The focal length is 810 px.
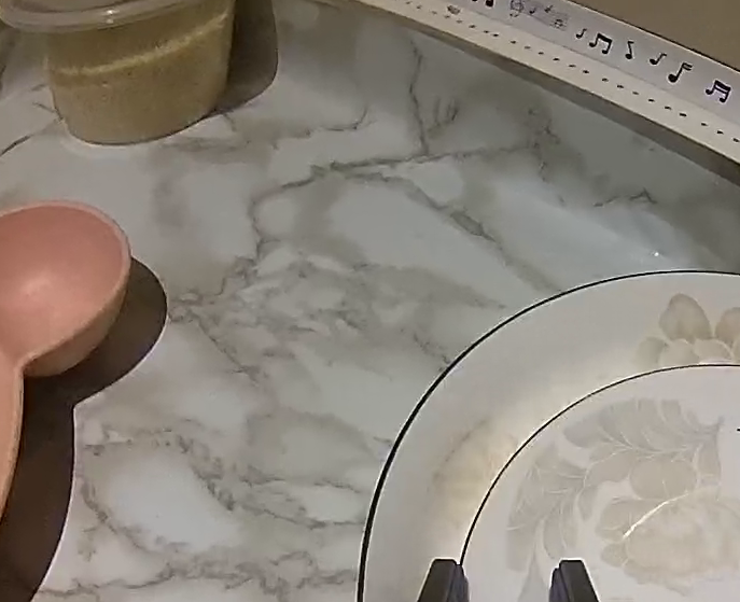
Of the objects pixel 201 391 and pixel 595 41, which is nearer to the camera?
pixel 201 391

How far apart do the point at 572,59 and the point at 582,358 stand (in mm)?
122

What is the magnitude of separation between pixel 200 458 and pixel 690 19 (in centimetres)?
21.1

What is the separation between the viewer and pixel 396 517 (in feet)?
0.566

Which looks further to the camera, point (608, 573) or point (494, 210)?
point (494, 210)

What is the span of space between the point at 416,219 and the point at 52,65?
0.171 meters

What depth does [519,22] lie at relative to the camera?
11.37 inches

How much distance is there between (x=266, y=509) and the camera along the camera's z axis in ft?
0.698

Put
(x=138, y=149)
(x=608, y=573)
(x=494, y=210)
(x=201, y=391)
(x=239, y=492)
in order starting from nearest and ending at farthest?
(x=608, y=573) < (x=239, y=492) < (x=201, y=391) < (x=494, y=210) < (x=138, y=149)

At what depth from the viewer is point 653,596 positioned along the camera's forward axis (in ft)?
0.596

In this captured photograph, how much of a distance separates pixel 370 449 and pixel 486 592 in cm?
6.3

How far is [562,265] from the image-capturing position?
0.925 feet

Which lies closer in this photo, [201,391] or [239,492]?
[239,492]

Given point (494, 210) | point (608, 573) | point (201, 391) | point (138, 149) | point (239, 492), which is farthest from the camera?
point (138, 149)

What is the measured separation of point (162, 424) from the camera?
0.234 m

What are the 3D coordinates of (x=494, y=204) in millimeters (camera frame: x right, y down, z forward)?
(47, -38, 307)

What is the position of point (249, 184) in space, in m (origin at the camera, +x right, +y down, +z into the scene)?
(-0.049, -0.046, 0.317)

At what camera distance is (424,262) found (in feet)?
0.927

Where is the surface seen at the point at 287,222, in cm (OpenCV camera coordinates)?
(-3.1, -2.9, 29.9)

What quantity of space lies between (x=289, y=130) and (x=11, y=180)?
0.126m

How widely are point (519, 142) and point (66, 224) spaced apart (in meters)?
0.170

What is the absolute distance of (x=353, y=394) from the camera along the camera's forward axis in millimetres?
240

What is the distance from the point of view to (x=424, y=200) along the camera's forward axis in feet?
1.010
